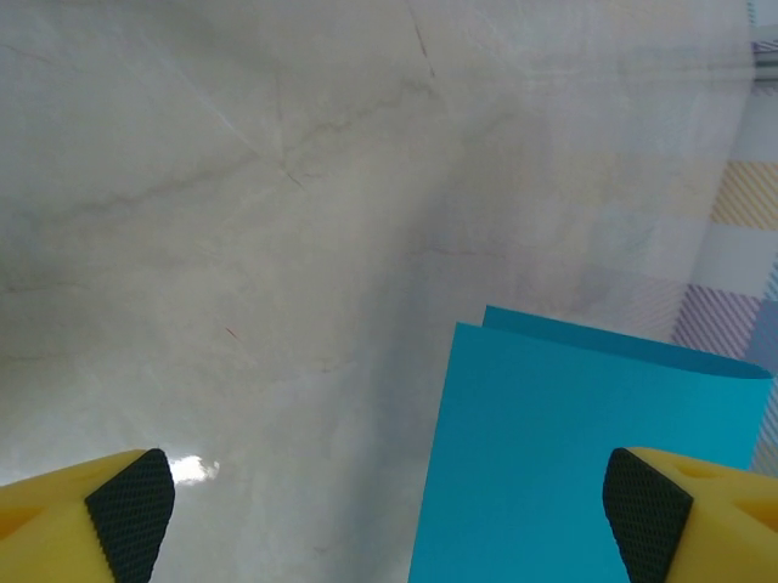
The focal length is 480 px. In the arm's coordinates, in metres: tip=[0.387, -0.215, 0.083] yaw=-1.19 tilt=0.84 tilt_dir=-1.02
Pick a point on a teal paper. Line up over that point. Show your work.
Teal paper: pixel (543, 394)
Spot straight below the gripper: (216, 371)
Error right in the image: about 0.082 m
Error up in the image: about -0.020 m
Image right, in the arm's axes = (cos(yaw), sin(yaw)) = (cos(-1.19), sin(-1.19)) = (0.372, -0.928)
Image up, in the arm's axes = (-sin(yaw), cos(yaw)) = (0.928, 0.372)
Move = error right * image right + error up * image up = 0.082 * (0.372, -0.928) + (-0.020) * (0.928, 0.372) = (0.012, -0.084) m
Target = tip + move = (0.387, -0.215) + (0.012, -0.084) = (0.399, -0.299) m
Distance to move = sqrt(0.012^2 + (-0.084)^2) = 0.085 m
Lined up before the move (within 0.02 m)? 0.085 >= 0.02, so no
